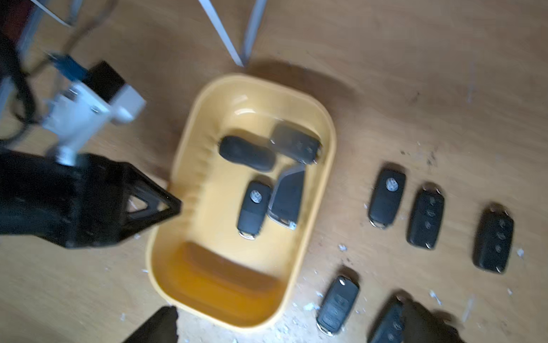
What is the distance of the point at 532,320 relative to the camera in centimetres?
25.7

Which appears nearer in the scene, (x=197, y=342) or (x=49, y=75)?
(x=197, y=342)

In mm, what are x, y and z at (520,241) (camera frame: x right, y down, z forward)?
(297, 78, 269)

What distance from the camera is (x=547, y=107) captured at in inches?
11.09

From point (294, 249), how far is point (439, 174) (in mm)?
203

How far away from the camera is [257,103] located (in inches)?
12.76

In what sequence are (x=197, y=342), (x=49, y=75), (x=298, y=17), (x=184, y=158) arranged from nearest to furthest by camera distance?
(x=184, y=158), (x=197, y=342), (x=298, y=17), (x=49, y=75)

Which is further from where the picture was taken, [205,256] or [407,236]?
[205,256]

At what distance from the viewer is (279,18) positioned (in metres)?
0.35

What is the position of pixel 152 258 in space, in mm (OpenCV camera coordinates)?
(-133, 89, 263)

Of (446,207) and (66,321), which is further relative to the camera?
(66,321)

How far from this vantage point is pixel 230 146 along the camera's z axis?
0.31m

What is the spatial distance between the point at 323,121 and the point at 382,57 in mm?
142

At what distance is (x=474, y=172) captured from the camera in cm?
28.6

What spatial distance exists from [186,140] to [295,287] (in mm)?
215

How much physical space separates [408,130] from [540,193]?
0.553ft

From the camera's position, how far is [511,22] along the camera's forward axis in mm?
301

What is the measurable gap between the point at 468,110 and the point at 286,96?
236mm

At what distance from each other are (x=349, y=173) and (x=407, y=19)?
0.21 m

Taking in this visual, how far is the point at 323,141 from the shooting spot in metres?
0.30

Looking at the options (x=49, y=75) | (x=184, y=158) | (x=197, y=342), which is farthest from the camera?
(x=49, y=75)

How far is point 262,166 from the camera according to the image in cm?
30.7

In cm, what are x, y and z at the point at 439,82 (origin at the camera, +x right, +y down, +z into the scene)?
(21.7, -10.8, 30.5)
